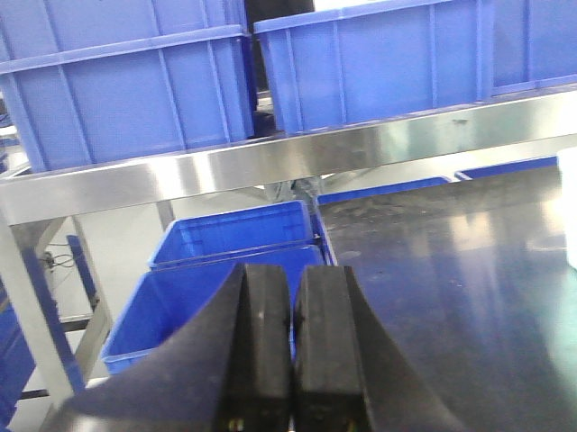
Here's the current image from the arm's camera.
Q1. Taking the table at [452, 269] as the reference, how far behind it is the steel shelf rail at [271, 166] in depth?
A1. The depth gap between the table at [452, 269] and the farther steel shelf rail at [271, 166] is 19.0cm.

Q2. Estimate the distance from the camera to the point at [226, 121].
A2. Looking through the camera, the point at [226, 121] is about 63.5cm away.

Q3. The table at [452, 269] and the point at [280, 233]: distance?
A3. The estimated distance from the point at [280, 233] to the table at [452, 269] is 97.1cm.

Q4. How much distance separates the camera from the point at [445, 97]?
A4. The distance between the lens and the point at [445, 97] is 65.7cm.

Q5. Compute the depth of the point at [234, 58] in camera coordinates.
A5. The photo places the point at [234, 58] at a depth of 62.1cm.

